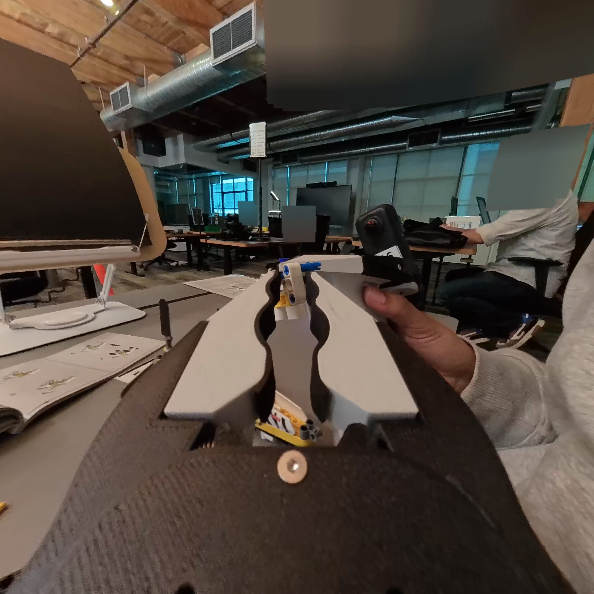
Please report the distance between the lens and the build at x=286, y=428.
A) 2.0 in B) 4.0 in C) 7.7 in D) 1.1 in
C)

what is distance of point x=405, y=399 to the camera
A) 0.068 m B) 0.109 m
A)

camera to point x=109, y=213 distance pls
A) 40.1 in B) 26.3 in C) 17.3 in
C)

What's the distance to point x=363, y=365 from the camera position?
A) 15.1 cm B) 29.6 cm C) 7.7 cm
C)

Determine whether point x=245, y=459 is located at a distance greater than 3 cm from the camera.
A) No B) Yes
B)

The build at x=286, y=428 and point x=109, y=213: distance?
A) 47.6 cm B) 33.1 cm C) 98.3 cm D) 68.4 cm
A)

